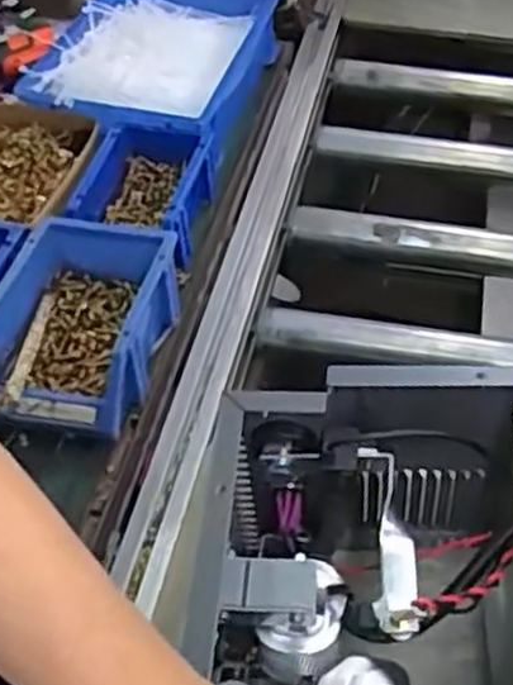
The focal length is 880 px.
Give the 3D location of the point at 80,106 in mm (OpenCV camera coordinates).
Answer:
(-175, -236, 884)

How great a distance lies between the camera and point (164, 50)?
3.180ft

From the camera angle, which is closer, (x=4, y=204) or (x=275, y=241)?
(x=4, y=204)

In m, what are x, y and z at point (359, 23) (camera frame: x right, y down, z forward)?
(0.137, -0.429, 1.147)

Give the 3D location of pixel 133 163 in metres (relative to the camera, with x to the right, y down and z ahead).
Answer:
(-0.123, -0.180, 0.890)

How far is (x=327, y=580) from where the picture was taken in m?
0.491

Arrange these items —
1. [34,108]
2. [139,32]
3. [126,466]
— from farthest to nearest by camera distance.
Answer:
[139,32], [34,108], [126,466]

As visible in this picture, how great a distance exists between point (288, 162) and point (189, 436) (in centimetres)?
37.8

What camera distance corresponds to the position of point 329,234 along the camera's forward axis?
0.931m

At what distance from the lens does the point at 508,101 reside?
3.543 ft

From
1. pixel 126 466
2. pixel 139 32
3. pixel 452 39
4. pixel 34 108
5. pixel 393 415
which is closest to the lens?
pixel 393 415

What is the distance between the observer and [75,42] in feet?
3.209

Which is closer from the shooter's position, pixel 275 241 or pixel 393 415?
pixel 393 415

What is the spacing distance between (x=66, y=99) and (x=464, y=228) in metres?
0.428

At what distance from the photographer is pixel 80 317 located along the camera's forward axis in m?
0.770

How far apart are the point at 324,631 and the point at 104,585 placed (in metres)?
0.165

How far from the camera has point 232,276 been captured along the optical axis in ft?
2.944

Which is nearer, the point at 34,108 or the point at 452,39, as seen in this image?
the point at 34,108

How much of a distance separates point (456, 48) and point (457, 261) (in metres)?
0.382

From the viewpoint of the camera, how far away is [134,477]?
28.06 inches

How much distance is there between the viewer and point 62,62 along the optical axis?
3.064 feet

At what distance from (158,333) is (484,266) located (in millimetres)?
354

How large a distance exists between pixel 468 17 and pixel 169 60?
1.508 ft
